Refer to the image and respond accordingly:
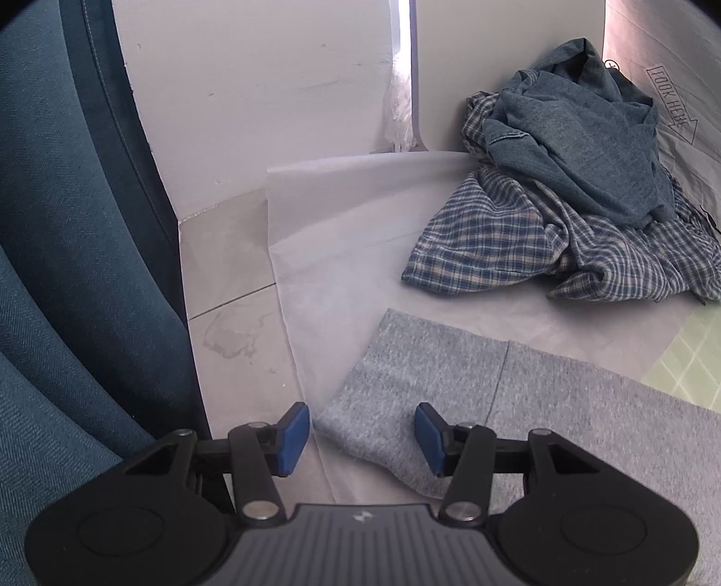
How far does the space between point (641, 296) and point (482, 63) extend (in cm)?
29.7

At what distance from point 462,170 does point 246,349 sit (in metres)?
0.273

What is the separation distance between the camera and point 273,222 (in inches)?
10.36

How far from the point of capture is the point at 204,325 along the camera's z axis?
221 mm

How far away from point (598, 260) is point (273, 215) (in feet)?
0.773

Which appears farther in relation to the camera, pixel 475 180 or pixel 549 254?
pixel 475 180

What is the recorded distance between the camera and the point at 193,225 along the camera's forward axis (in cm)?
32.0

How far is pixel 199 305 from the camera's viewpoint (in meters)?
0.235

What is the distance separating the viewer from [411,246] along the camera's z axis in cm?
26.2

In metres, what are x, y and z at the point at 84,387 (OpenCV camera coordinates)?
(-0.138, 0.042, 0.126)

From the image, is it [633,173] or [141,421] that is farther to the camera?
[633,173]

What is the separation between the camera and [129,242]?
6.72 inches

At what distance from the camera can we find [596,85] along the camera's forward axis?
1.025 ft

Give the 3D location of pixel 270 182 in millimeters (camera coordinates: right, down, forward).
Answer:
(-69, -86, 250)

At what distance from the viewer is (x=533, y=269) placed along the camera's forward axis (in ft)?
0.680

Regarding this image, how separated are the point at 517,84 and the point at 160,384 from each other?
45.0 centimetres

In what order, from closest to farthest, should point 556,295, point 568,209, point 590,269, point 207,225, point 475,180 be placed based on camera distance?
point 590,269
point 556,295
point 568,209
point 475,180
point 207,225
